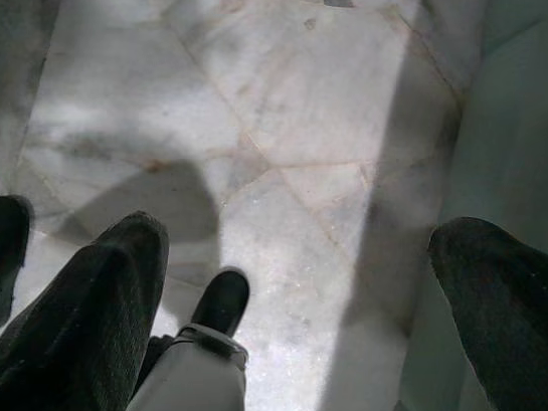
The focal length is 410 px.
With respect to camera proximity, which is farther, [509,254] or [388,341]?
[388,341]

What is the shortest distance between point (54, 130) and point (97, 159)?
75 millimetres

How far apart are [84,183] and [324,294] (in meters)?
0.41

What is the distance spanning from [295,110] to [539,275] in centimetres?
63.0

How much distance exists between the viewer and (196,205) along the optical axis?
0.65 m

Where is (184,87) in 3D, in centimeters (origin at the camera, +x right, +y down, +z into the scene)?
(-14.1, -18.6, 65.0)

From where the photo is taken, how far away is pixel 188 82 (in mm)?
651

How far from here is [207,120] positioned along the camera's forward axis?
2.145 feet

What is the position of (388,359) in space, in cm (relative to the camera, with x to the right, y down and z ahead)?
(19.0, 25.5, 68.7)

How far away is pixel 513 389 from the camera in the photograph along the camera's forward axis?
7.4cm

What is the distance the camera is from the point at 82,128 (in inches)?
24.54

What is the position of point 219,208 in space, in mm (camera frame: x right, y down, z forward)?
(-85, 5, 650)

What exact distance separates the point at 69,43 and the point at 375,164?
521 mm

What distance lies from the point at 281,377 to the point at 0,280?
1.419ft

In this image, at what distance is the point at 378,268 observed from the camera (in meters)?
0.69

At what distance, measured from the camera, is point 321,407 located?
2.184 ft

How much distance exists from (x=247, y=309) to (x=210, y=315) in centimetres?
7.7

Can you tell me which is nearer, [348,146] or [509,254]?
[509,254]

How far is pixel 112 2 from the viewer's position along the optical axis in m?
0.64

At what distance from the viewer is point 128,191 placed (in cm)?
63.0

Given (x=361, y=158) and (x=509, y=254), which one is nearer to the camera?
(x=509, y=254)
